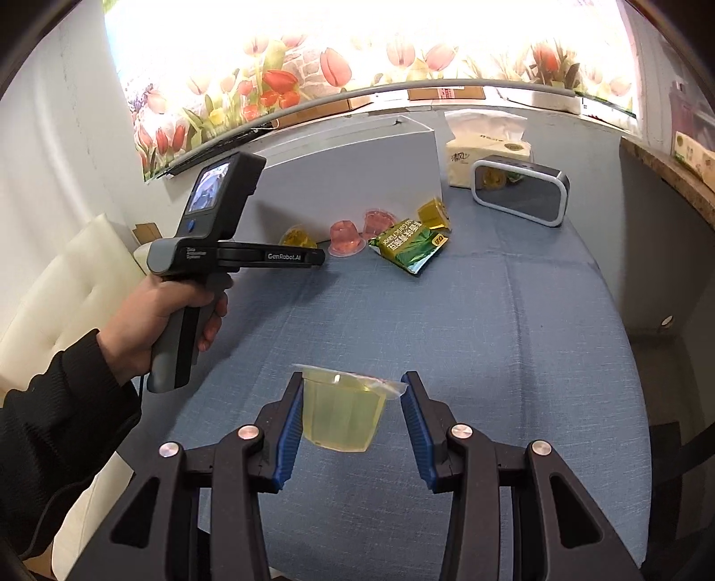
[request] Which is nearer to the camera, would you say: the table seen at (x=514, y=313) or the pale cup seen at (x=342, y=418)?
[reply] The pale cup, it seems.
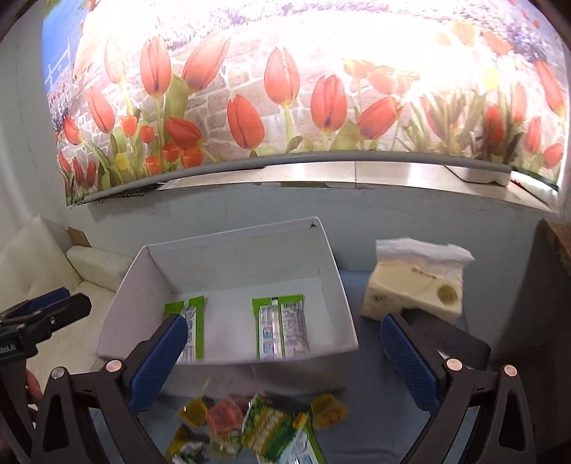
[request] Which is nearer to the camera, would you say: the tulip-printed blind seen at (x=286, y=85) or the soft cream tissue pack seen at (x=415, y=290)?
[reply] The soft cream tissue pack, it seems.
